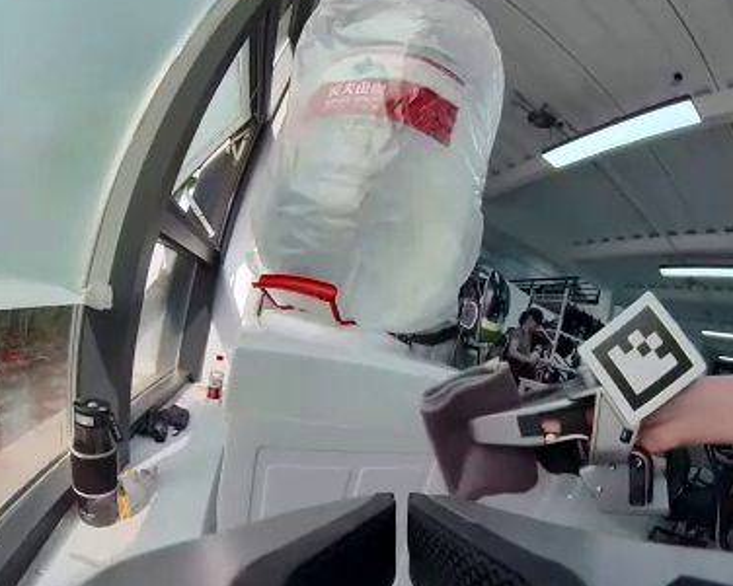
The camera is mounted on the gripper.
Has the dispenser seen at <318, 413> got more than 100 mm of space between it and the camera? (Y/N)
Y
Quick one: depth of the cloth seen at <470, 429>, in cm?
I'd say 23.9 cm.
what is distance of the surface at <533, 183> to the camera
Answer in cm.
Approximately 295.3 cm.
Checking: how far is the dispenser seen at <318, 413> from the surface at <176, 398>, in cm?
My estimate is 125.1 cm.
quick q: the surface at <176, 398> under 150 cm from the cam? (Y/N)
Y
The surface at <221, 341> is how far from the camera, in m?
Looks like 1.473 m.
